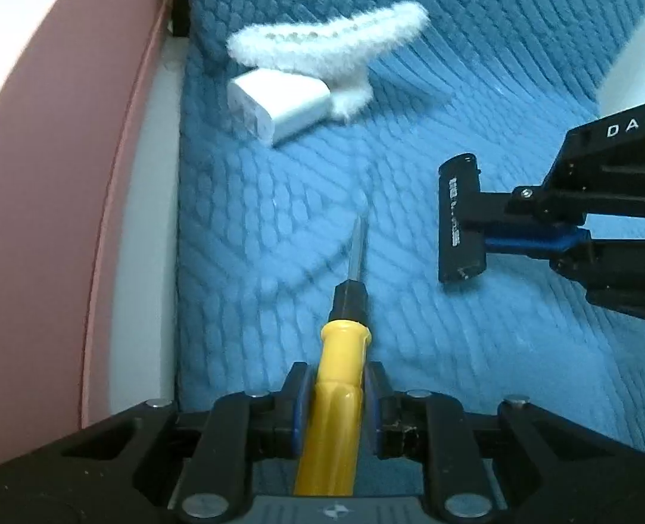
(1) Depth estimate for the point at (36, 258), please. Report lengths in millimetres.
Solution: Close to 105mm.
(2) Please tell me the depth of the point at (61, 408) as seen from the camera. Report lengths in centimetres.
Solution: I'd estimate 11.3cm.
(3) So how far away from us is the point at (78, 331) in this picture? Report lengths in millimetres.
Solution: 137mm or so.
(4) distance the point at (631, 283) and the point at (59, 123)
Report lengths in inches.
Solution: Somewhere around 8.9in.
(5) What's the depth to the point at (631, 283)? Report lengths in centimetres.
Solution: Close to 15.8cm.
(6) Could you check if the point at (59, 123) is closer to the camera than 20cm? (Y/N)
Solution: Y
